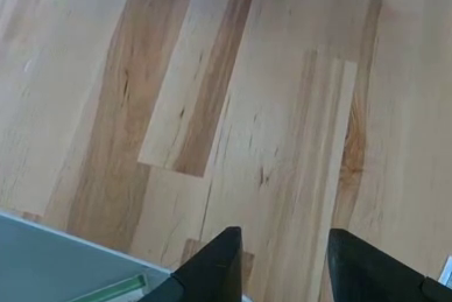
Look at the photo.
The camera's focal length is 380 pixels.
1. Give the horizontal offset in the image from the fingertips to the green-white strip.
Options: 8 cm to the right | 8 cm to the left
8 cm to the left
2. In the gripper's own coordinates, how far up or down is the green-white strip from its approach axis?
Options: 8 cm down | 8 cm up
8 cm down
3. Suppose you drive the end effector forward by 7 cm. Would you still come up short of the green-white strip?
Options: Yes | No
Yes
